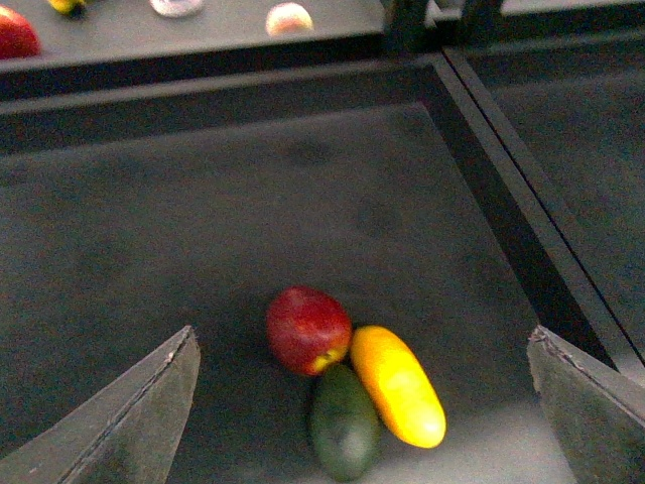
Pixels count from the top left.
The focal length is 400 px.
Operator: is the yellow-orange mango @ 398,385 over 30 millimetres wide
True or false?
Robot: true
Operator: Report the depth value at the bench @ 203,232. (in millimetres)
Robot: approximately 514 millimetres
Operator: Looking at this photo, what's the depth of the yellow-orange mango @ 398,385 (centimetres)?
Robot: approximately 35.1 centimetres
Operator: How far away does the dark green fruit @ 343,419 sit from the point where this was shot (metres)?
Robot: approximately 0.336 metres
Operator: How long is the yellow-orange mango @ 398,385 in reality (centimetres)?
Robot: approximately 11.9 centimetres
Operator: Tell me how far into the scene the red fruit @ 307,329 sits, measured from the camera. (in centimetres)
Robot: approximately 37.0 centimetres
